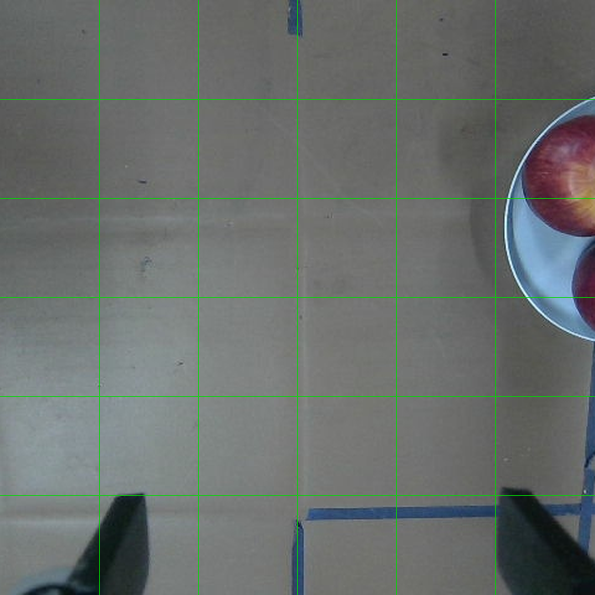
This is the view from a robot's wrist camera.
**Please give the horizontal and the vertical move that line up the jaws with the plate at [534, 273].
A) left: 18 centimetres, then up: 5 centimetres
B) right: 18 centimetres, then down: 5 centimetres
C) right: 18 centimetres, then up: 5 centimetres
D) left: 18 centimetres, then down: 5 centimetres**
C

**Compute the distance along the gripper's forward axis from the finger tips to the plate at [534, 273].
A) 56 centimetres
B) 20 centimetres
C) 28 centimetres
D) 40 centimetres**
C

